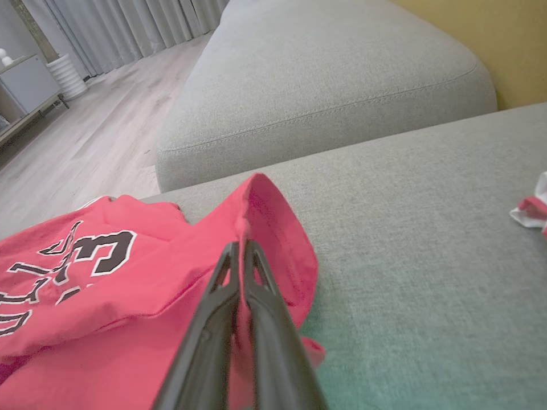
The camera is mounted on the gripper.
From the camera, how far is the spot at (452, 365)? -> 12.5 centimeters
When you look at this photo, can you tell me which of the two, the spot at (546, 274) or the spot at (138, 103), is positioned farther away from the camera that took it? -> the spot at (138, 103)
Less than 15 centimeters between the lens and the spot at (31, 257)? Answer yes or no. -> no
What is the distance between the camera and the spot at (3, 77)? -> 186.3 centimeters
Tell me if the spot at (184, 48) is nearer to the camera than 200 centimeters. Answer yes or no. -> no
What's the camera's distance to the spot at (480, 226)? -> 17.7 centimeters
